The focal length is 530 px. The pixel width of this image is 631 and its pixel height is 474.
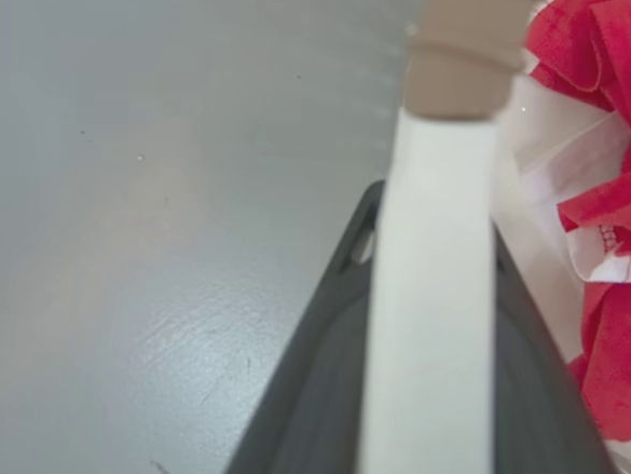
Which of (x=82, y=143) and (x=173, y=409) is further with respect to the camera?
(x=173, y=409)

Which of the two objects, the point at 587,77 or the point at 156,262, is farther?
the point at 156,262

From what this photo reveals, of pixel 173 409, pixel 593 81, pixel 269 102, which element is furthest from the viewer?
pixel 173 409

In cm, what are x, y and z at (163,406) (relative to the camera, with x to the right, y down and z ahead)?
(-5.9, 6.7, 23.3)

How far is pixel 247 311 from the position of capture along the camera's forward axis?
0.724 ft

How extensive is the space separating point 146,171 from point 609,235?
156 millimetres

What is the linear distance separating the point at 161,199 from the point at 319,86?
7.1cm

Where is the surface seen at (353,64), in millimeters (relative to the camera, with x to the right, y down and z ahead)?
(13, -63, 188)

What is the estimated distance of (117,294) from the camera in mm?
215

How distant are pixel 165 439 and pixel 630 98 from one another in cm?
21.7

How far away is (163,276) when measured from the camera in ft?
0.701

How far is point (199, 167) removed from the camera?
200 mm

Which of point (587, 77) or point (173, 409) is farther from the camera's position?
point (173, 409)

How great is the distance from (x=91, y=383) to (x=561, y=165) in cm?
19.4

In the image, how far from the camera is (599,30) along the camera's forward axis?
5.09 inches

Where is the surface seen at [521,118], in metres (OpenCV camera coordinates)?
(0.066, -0.038, 0.159)

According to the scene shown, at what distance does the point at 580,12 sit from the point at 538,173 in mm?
51

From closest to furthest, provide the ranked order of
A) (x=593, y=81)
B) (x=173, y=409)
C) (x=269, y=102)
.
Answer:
1. (x=593, y=81)
2. (x=269, y=102)
3. (x=173, y=409)

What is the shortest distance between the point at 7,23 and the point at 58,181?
5.5 centimetres

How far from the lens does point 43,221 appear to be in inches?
8.01

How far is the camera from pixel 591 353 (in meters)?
0.160

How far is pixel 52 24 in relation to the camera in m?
0.180

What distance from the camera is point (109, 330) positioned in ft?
0.721
